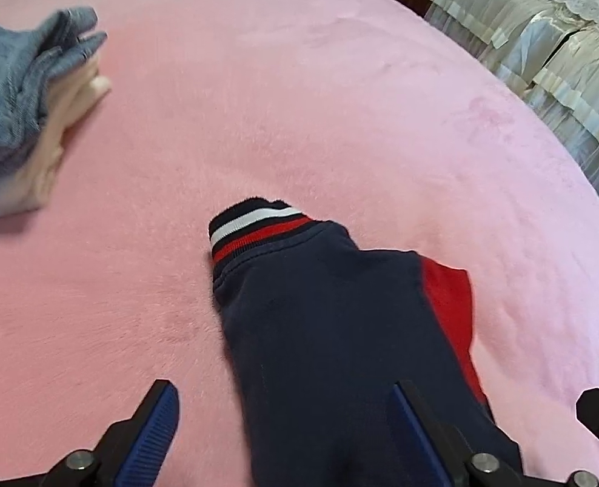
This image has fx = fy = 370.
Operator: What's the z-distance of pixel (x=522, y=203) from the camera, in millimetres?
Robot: 393 millimetres.
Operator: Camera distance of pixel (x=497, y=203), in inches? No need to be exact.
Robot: Roughly 15 inches.
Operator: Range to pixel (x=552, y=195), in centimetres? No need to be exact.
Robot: That's 43 centimetres.
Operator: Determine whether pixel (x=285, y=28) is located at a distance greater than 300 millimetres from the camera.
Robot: yes
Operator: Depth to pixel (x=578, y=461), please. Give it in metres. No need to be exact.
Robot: It's roughly 0.21 metres from the lens.
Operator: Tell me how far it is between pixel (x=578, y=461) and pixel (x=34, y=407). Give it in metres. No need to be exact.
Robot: I get 0.41 metres.
